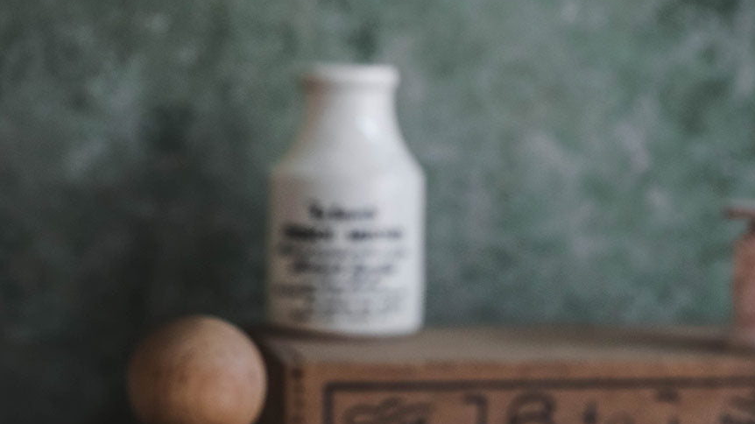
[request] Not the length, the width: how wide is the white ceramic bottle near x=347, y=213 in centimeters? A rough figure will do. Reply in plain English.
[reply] The white ceramic bottle near x=347, y=213 measures 7 centimetres across.
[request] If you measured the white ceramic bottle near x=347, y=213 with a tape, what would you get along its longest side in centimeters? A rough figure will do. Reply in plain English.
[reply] A ruler laid along the white ceramic bottle near x=347, y=213 would read about 13 centimetres.
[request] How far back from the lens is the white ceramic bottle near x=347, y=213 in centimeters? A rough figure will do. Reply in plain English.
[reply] The estimated depth of the white ceramic bottle near x=347, y=213 from the camera is 102 centimetres.
